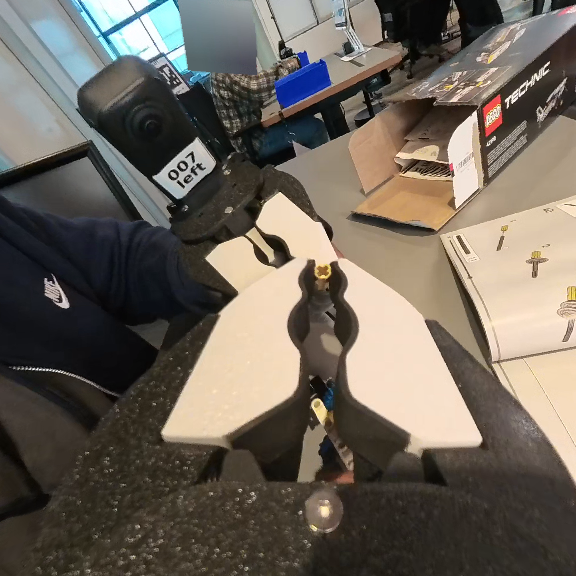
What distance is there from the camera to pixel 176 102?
7.40 inches

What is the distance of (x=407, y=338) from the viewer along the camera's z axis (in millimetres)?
85

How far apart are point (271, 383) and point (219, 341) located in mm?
21

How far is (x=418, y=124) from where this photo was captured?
439 mm

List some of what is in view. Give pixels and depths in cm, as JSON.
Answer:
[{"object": "booklet", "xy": [563, 276], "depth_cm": 18.6}, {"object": "opened set box", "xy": [501, 123], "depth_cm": 31.4}]

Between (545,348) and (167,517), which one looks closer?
(167,517)

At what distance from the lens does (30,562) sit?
2.03 inches

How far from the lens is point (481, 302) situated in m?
0.20

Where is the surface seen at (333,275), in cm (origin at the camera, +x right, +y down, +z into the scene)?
(1.9, -0.5, 12.3)

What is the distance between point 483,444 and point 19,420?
32.4 centimetres

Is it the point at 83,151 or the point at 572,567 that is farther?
the point at 83,151

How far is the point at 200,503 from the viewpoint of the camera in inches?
2.06

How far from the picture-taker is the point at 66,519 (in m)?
0.06

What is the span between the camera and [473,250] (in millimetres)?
268

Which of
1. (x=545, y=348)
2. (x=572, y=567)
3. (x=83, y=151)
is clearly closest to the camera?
(x=572, y=567)

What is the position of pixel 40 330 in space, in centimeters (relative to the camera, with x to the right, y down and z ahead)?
(-21.9, 3.8, 32.1)

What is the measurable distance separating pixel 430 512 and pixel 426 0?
479.4cm

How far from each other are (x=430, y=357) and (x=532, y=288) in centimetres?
16.5
